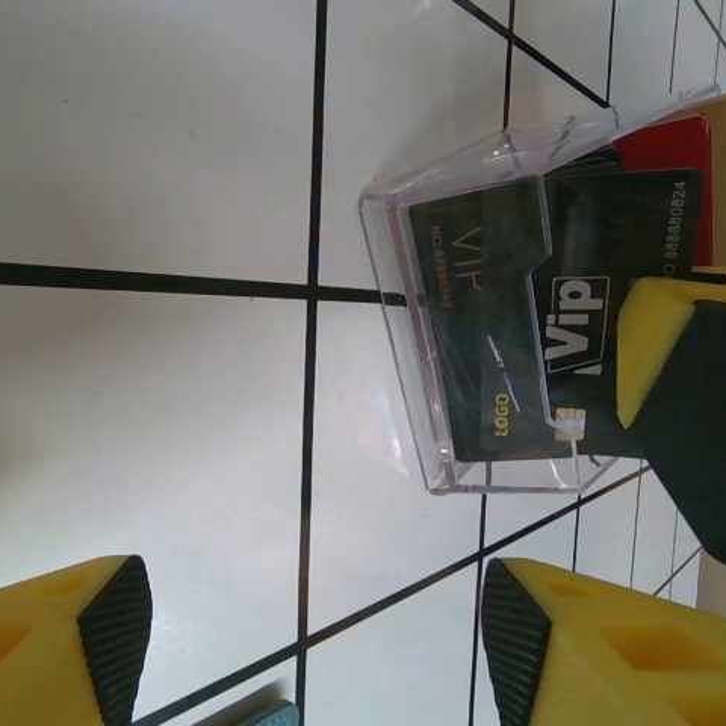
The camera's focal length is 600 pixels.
Prompt: Estimate the gripper-frame move that brings the fingertips to the red card at [675, 144].
Response: 11.1 centimetres to the right, 5.3 centimetres up, 12.5 centimetres forward

